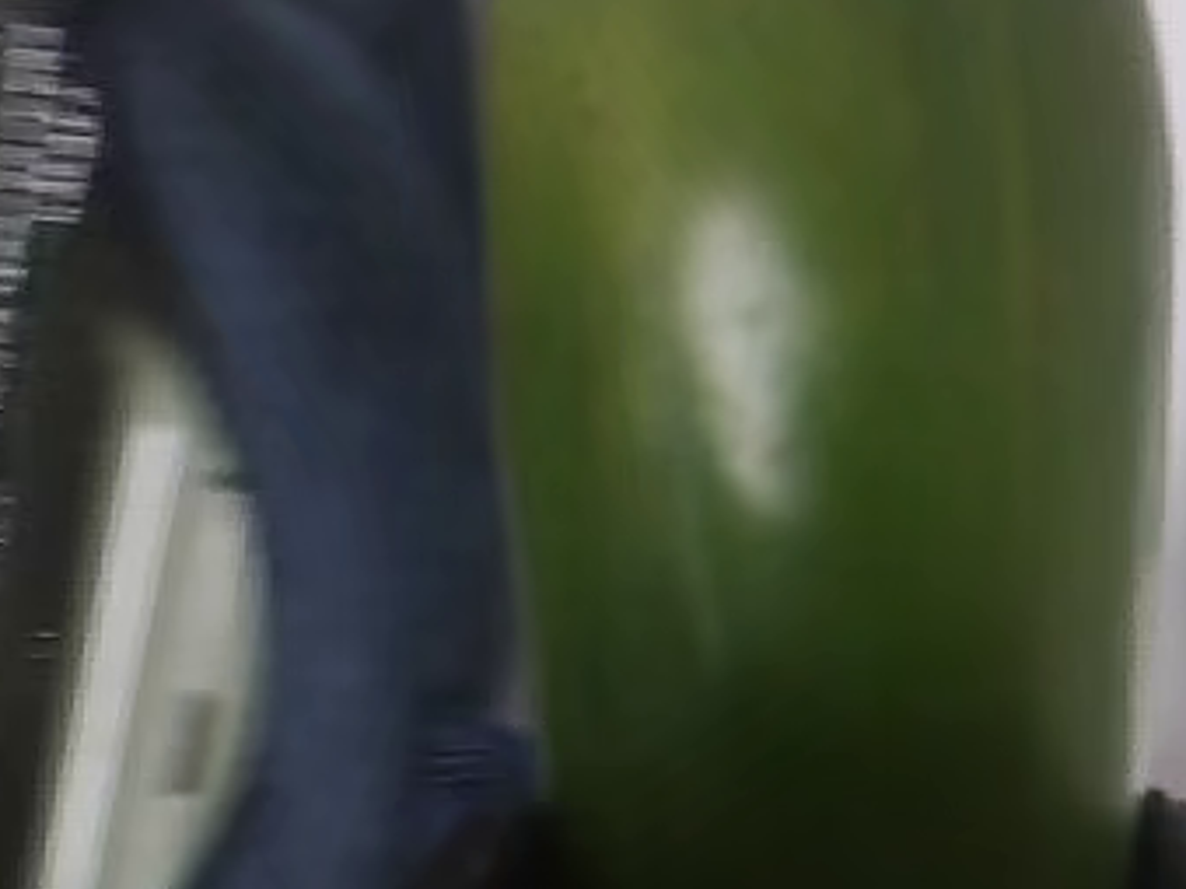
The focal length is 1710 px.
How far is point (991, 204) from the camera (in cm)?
9.0
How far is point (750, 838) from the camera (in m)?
0.100
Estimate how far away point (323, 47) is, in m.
0.326
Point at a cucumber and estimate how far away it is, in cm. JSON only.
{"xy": [830, 159], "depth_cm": 8.8}
